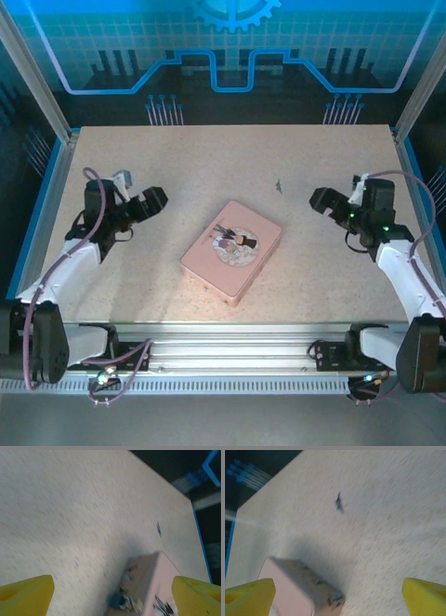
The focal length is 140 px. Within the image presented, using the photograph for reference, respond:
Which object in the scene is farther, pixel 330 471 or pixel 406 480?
pixel 330 471

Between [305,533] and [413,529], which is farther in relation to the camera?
[305,533]

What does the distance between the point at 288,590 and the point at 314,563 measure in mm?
103

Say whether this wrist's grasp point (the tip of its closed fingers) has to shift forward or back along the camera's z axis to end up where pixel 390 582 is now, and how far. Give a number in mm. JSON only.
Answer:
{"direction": "forward", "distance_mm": 123}

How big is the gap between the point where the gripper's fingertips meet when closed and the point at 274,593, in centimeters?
4.6

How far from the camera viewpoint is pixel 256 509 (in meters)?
0.61

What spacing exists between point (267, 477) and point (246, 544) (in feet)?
1.01

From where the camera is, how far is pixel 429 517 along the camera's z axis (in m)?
0.20

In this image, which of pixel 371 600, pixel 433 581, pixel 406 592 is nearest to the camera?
pixel 406 592

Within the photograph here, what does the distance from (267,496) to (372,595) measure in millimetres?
551

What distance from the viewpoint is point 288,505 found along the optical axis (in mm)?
451

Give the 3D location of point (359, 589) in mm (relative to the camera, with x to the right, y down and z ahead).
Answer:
(43, 100, 244)

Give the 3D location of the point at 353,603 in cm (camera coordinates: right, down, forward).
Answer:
(3.1, 12.6, 24.6)

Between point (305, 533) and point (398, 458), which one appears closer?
point (398, 458)

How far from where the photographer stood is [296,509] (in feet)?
1.37

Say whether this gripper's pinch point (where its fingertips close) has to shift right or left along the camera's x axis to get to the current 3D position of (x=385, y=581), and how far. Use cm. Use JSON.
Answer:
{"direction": "right", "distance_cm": 8.1}

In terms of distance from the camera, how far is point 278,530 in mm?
456

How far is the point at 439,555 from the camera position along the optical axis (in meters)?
0.19

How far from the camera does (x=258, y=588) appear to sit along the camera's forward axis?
0.253 ft

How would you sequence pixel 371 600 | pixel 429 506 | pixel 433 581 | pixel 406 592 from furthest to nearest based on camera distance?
pixel 371 600 > pixel 429 506 > pixel 433 581 > pixel 406 592

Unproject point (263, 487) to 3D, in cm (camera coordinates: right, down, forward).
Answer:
(-33.3, -21.7, 61.6)

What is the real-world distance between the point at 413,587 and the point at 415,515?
169mm

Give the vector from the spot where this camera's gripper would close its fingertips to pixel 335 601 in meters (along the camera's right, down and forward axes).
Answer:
(-0.002, 0.083, 0.143)

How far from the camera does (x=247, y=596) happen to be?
0.07 m

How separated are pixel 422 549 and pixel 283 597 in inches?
9.41

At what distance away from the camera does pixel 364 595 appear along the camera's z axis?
0.774 feet

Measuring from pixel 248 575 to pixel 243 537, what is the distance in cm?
21.5
